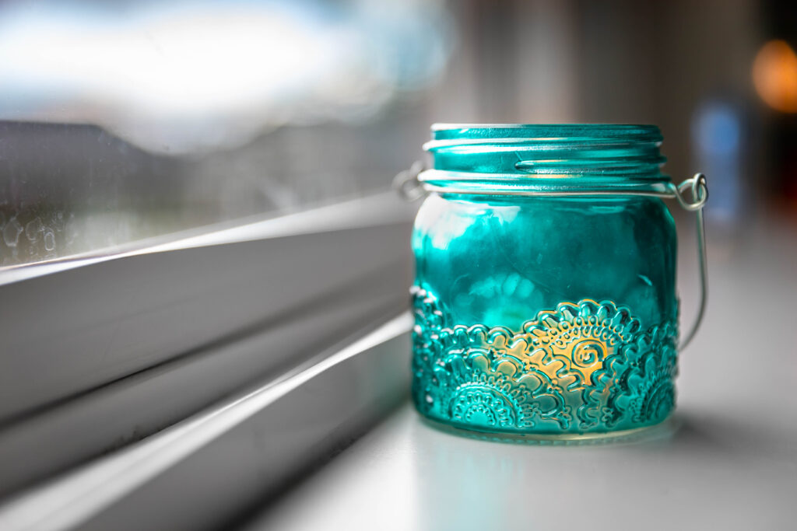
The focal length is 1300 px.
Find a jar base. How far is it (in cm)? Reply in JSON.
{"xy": [562, 437], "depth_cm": 37.6}
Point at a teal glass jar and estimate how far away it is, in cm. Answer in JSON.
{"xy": [545, 280], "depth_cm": 37.2}
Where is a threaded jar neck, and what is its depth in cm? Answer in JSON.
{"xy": [545, 155], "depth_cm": 37.5}
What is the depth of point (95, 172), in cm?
34.7
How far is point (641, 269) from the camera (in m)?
0.378
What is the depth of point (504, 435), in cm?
37.8
